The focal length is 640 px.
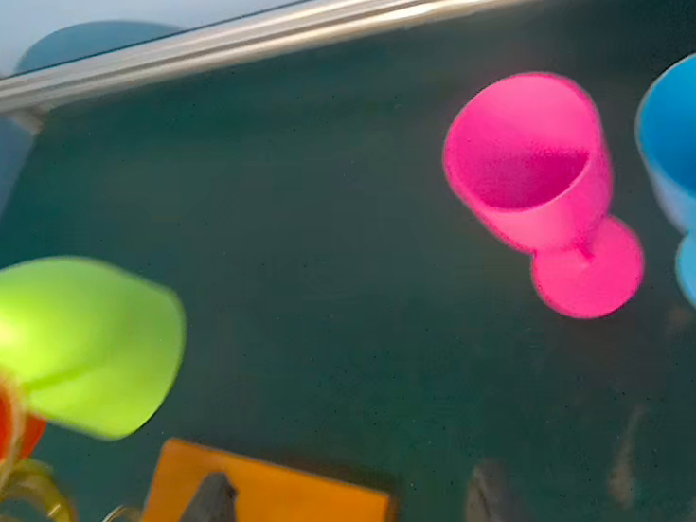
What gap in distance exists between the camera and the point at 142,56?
0.722m

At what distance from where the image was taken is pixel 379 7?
22.86 inches

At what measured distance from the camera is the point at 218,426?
58.3cm

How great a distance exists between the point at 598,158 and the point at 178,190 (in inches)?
20.03

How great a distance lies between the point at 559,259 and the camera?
18.99 inches

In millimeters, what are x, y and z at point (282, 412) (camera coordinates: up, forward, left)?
(-110, 556, 54)

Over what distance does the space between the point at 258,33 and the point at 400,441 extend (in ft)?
1.297

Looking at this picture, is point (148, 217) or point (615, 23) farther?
point (148, 217)

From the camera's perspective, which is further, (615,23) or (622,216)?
(615,23)

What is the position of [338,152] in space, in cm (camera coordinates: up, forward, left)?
(10.6, 62.8, 0.9)

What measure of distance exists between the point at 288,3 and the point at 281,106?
10.5 centimetres

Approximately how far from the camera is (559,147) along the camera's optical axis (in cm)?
38.8

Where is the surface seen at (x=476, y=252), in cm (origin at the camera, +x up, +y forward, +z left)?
(1.2, 52.2, -10.4)

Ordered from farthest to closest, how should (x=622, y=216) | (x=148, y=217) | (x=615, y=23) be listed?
(x=148, y=217) > (x=615, y=23) > (x=622, y=216)

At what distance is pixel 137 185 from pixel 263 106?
7.27 inches

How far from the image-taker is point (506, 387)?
18.72 inches

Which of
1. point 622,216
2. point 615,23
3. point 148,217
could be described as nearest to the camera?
point 622,216

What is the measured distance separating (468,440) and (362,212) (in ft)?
0.674

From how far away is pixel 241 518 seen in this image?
0.524 meters

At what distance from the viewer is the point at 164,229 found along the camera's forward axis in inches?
27.93

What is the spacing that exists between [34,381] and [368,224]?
0.313 m

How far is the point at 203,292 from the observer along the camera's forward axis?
0.648 metres
